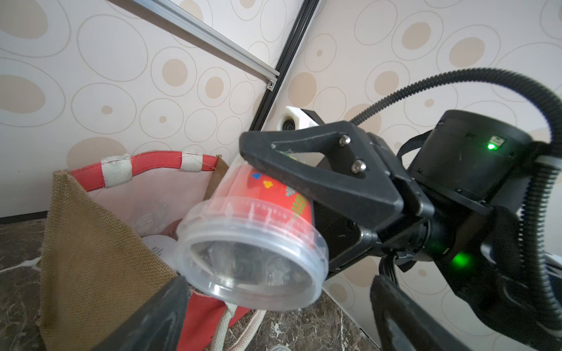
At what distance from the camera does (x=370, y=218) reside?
96mm

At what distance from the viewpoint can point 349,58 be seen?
1.869 feet

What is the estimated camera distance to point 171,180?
13.62 inches

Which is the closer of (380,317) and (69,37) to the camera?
(380,317)

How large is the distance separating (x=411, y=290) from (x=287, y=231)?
2.095 ft

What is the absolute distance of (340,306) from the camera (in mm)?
632

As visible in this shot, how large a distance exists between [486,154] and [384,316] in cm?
12.7

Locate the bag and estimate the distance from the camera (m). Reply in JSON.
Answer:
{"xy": [91, 258], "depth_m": 0.198}

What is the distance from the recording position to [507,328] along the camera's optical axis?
138 millimetres

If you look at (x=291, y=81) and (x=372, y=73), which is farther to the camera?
(x=291, y=81)

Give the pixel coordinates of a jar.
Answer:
(252, 243)

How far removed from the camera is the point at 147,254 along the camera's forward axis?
0.571 ft

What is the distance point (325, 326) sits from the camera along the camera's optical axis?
0.49 meters

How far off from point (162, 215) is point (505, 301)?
1.468ft

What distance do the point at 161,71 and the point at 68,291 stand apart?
0.40m

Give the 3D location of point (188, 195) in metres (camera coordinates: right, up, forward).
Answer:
(-0.182, -0.039, 0.399)

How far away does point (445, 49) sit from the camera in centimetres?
45.8

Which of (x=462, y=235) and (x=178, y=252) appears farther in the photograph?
(x=462, y=235)

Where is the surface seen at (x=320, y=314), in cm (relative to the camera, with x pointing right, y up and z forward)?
(10.7, -33.9, 51.0)
